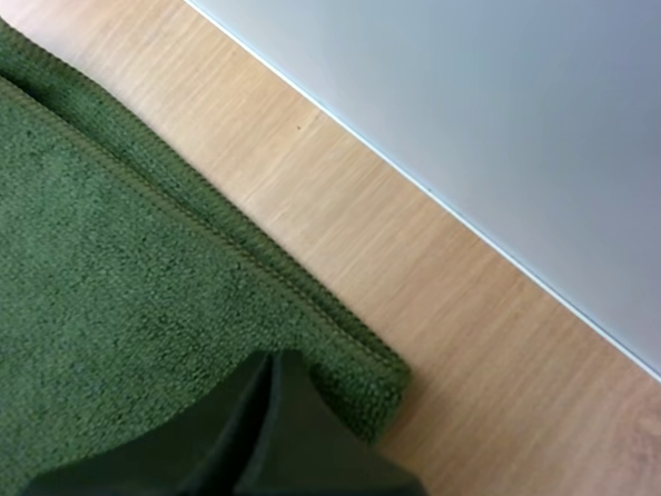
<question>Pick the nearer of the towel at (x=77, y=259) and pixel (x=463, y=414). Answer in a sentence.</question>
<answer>In the depth comparison of the towel at (x=77, y=259) and pixel (x=463, y=414), the closer one is pixel (x=463, y=414).</answer>
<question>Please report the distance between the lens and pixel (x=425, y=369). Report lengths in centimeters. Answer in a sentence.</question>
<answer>Measured from the camera, pixel (x=425, y=369) is 11.8 centimeters away.</answer>
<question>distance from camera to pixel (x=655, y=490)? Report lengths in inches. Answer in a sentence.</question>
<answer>Seen from the camera, pixel (x=655, y=490) lies at a depth of 4.0 inches.</answer>
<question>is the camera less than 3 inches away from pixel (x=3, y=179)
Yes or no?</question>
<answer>no</answer>
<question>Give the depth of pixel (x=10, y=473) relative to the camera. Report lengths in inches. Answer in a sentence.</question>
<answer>Seen from the camera, pixel (x=10, y=473) lies at a depth of 4.8 inches.</answer>
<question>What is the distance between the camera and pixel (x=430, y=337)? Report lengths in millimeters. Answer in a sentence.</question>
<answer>From where the picture was taken, pixel (x=430, y=337) is about 119 millimeters away.</answer>
